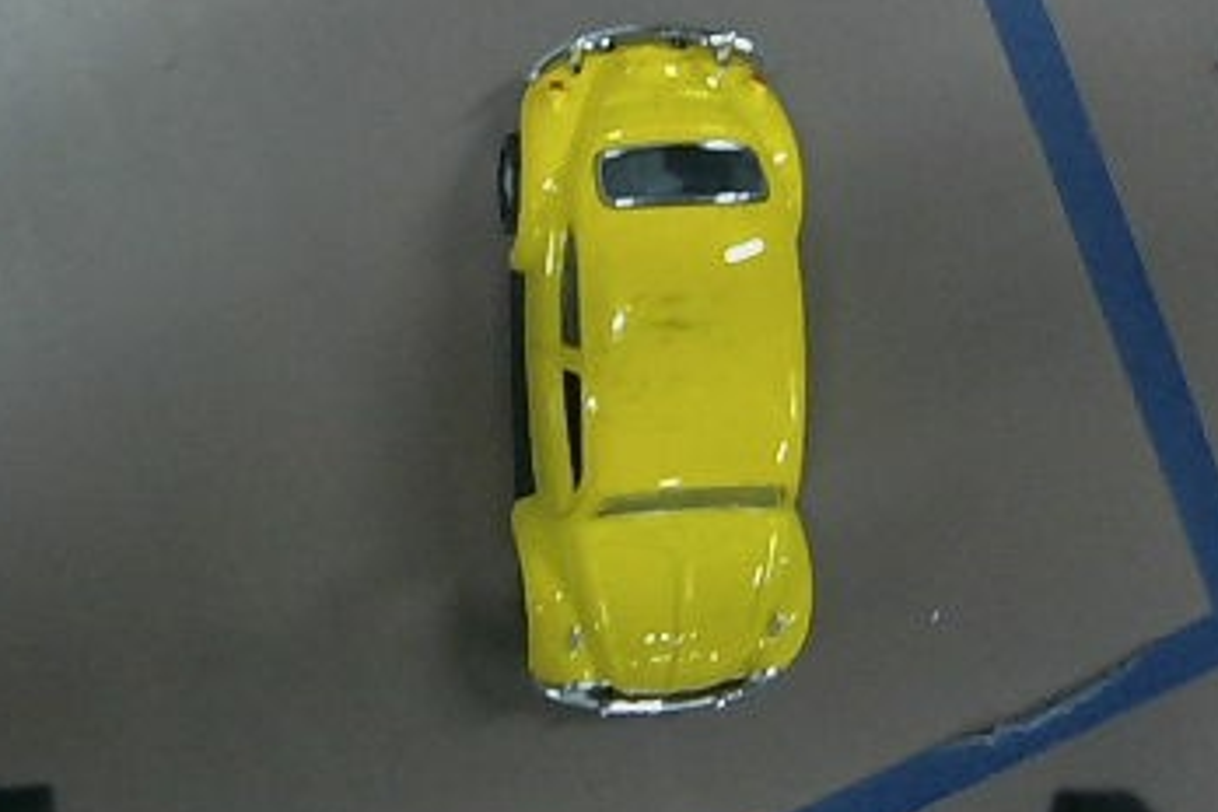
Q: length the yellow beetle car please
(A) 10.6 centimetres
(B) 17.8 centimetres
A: A
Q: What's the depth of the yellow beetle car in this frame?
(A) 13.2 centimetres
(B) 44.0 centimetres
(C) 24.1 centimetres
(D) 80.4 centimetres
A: C
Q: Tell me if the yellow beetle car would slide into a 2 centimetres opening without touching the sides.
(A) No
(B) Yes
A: A
